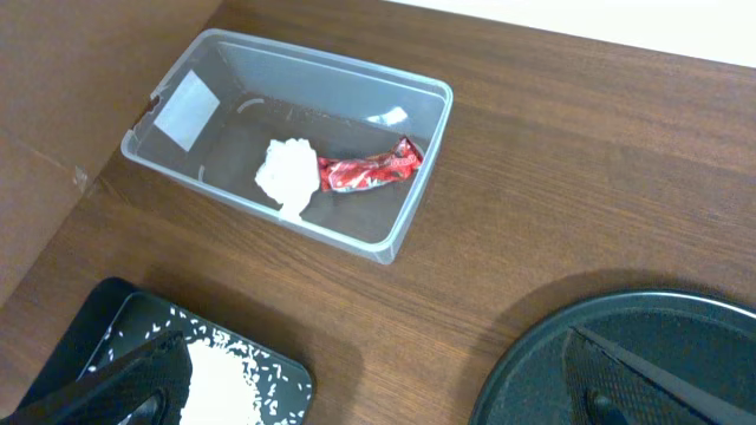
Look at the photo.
width of the white tissue: 71 mm
